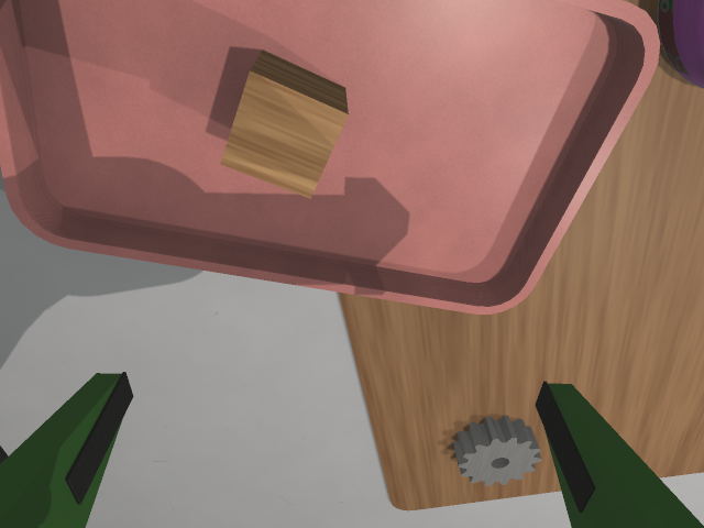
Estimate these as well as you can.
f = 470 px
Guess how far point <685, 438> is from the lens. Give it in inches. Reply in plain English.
From the viewpoint of this photo, point <685, 438> is 12.7 inches away.
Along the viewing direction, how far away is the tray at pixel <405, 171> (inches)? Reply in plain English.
The camera sees the tray at pixel <405, 171> at a depth of 7.9 inches.
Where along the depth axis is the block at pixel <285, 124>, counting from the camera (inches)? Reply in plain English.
The photo places the block at pixel <285, 124> at a depth of 6.1 inches.
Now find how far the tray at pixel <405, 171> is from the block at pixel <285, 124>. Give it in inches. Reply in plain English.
The straight-line distance between the block at pixel <285, 124> and the tray at pixel <405, 171> is 2.5 inches.
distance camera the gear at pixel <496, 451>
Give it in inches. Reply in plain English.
From the lens, the gear at pixel <496, 451> is about 11.6 inches away.
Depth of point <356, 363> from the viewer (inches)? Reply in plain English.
Point <356, 363> appears at a camera distance of 10.6 inches.
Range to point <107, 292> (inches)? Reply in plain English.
Relative to the camera, point <107, 292> sits at a depth of 9.4 inches.
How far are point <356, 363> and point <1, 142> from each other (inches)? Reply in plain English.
The actual distance between point <356, 363> and point <1, 142> is close to 7.5 inches.
